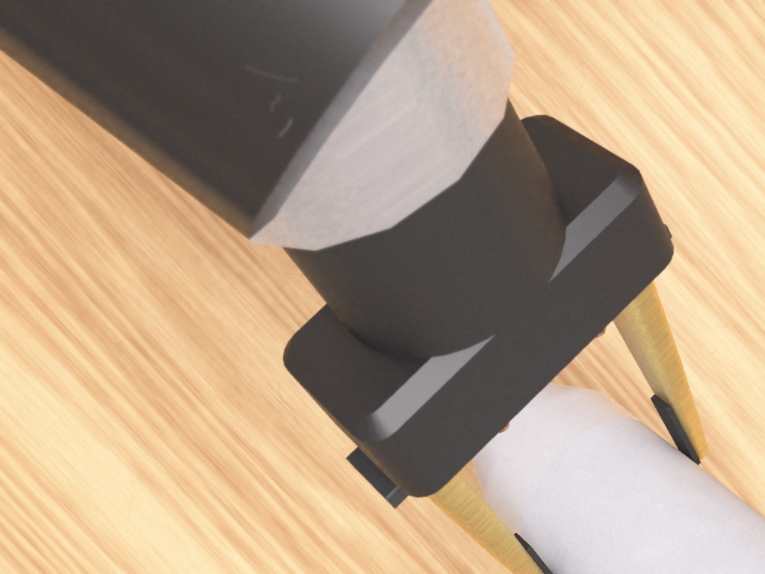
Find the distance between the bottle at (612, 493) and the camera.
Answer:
0.409m
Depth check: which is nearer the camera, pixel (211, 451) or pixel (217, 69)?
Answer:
pixel (217, 69)
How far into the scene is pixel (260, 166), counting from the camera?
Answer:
0.215m
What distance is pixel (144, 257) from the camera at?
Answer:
0.596m
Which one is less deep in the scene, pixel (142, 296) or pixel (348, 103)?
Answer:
pixel (348, 103)
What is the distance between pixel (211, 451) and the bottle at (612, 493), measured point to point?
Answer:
0.239m
